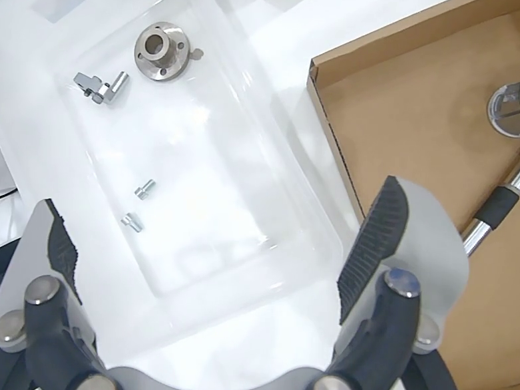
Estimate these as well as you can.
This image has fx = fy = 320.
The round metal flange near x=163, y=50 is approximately 5.3 centimeters in width.
